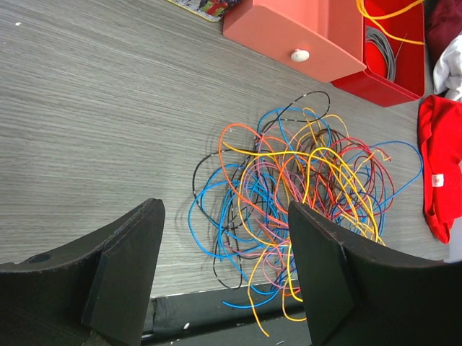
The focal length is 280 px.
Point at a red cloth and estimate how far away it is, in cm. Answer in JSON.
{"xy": [440, 114], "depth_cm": 58.3}
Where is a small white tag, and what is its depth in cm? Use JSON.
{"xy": [437, 178], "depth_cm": 59.0}
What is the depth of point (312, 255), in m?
0.109
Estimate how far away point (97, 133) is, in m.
0.240
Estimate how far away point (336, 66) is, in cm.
36.5
